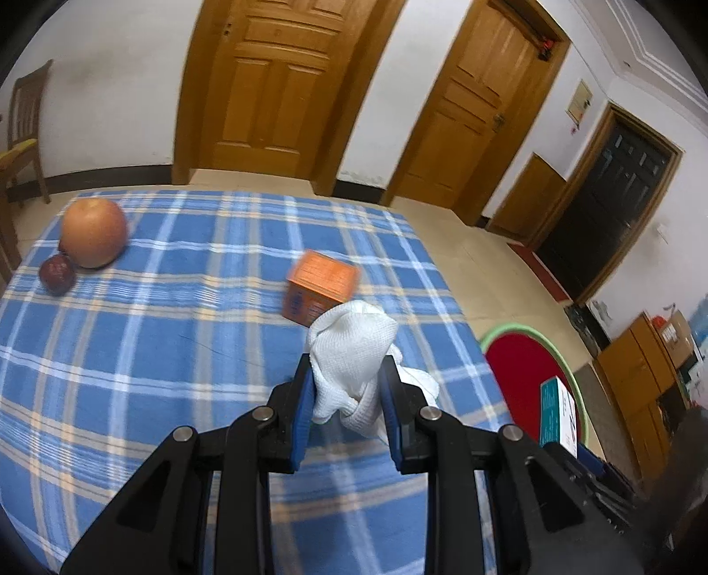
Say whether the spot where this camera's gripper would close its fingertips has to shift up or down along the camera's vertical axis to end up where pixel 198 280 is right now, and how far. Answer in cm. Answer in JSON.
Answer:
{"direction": "up", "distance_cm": 4.6}

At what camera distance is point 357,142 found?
1408 millimetres

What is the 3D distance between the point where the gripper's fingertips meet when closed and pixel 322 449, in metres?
0.078

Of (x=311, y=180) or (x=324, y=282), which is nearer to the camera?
(x=324, y=282)

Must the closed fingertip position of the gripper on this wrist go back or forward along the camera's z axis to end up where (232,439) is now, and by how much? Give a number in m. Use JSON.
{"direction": "back", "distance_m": 0.070}

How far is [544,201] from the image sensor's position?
2.120m

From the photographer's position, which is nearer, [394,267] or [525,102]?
[394,267]

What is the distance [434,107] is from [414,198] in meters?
0.845

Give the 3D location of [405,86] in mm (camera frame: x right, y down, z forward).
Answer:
(309, -1155, 1182)

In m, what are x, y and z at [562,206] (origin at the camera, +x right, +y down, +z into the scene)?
(2.195, -0.892, 2.081)

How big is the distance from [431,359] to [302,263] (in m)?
0.146

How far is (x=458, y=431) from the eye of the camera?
64 millimetres

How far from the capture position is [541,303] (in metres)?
1.719

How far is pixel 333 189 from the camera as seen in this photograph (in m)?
1.612

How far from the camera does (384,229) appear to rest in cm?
37.4

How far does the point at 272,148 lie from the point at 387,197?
0.835 m

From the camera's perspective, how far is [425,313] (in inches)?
11.14

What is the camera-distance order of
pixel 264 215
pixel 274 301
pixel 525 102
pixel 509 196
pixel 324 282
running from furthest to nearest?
pixel 509 196 → pixel 525 102 → pixel 264 215 → pixel 274 301 → pixel 324 282

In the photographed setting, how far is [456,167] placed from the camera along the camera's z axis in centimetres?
194.0

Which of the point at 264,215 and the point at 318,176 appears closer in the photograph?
the point at 264,215

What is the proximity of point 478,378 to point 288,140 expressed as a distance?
1.698 metres

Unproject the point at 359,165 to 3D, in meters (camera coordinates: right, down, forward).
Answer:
(0.050, -0.778, 1.531)

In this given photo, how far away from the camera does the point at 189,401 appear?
0.148 metres

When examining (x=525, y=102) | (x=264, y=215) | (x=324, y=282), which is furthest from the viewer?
(x=525, y=102)

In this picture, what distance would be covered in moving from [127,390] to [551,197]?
311.9 centimetres

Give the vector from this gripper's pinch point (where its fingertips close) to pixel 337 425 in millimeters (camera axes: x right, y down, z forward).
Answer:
(-9, 58, 44)

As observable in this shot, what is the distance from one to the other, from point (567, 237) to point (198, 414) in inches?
122.61
